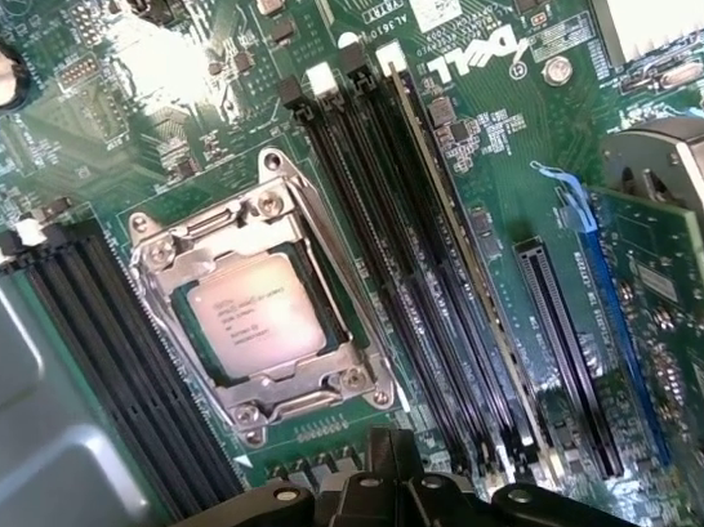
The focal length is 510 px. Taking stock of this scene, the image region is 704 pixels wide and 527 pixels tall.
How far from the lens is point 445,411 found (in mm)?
186

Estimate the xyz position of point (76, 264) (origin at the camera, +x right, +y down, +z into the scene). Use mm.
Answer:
(-105, 1, 192)

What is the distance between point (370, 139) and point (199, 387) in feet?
0.387

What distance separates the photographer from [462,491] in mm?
101

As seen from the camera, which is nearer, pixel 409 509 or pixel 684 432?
pixel 409 509

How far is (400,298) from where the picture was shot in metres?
0.177

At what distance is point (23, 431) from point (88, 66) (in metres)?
0.134

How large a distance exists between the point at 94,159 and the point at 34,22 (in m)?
0.048

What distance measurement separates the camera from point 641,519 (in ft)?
0.617

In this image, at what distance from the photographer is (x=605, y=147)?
0.437 ft

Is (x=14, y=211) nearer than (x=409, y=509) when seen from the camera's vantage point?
No

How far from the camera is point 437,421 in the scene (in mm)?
188

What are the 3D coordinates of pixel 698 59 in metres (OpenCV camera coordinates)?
(0.101, -0.059, 0.149)

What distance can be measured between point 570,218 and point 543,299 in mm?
27

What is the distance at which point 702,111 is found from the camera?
0.497ft

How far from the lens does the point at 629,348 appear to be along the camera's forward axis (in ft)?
0.532

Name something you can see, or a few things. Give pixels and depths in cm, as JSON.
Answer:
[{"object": "green board", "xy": [481, 126], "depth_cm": 16.2}, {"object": "cpu", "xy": [255, 312], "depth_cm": 18.0}]

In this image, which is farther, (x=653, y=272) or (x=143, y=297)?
(x=143, y=297)
